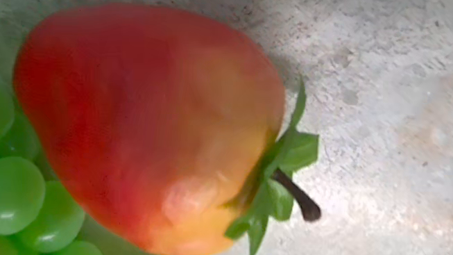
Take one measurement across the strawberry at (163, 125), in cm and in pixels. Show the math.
True span ≈ 7.3 cm
Edge pixels: (21, 48), (266, 181)
Span in pixels = √((266 − 21)² + (181 − 48)²) = 279 px
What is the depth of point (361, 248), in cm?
17.2
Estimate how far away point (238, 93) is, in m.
0.106
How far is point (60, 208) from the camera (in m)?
0.134
